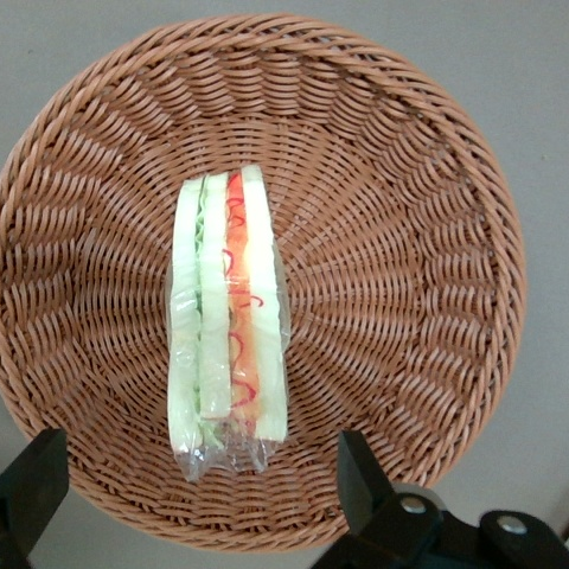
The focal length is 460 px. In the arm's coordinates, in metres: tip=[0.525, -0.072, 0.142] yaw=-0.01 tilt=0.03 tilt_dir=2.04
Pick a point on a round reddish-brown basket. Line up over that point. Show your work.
Round reddish-brown basket: pixel (398, 236)
Going straight down, the gripper lands at: (209, 420)
Offset right in the image: about 0.106 m
Offset up in the image: about 0.067 m
Image right, in the arm's axes = (cos(yaw), sin(yaw)) = (cos(-0.01), sin(-0.01)) = (1.000, -0.010)
Image up, in the arm's axes = (-sin(yaw), cos(yaw)) = (0.010, 1.000)
Move = offset right * image right + offset up * image up = 0.106 * (1.000, -0.010) + 0.067 * (0.010, 1.000) = (0.107, 0.066) m
New position = tip + move = (0.525, -0.072) + (0.107, 0.066) = (0.632, -0.006) m
Distance to move = sqrt(0.107^2 + 0.066^2) = 0.126 m
Lined up already (within 0.02 m)? 0.126 >= 0.02, so no
